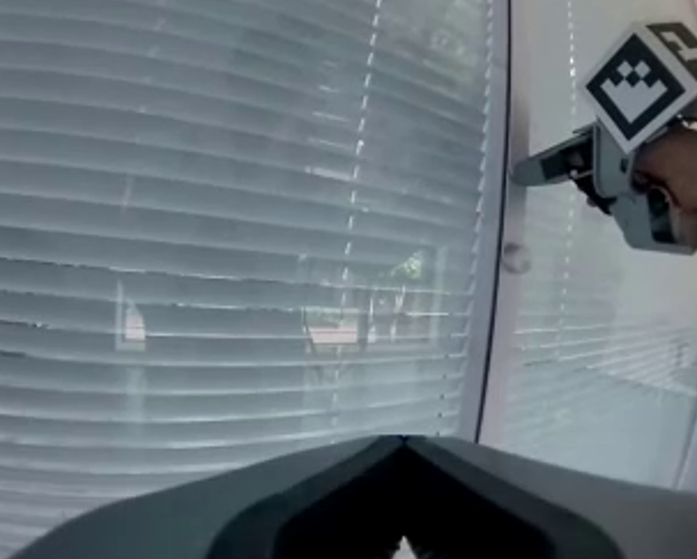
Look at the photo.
Operator: How far is the spot at pixel (590, 334) beyond the spot at pixel (256, 47) as seen from the camera? Answer in a sentence.
Robot: With the spot at pixel (256, 47) set to zero depth, the spot at pixel (590, 334) sits at 0.211 meters.
Operator: Of the spot at pixel (109, 238) and the spot at pixel (353, 88), which has the smaller depth? Answer in a sentence.
Robot: Looking at the spot at pixel (109, 238) and the spot at pixel (353, 88), what sits nearer the lens is the spot at pixel (109, 238).
Operator: What's the range from the camera to the spot at pixel (231, 88)? Tell me briefly.
Robot: The depth of the spot at pixel (231, 88) is 0.256 meters.
Operator: How far does the camera sit from the spot at pixel (518, 8)? Answer in a sentence.
Robot: Seen from the camera, the spot at pixel (518, 8) lies at a depth of 0.327 meters.
Operator: i need the depth for the spot at pixel (431, 415)
Answer in a sentence.
Robot: The spot at pixel (431, 415) has a depth from the camera of 0.353 meters.
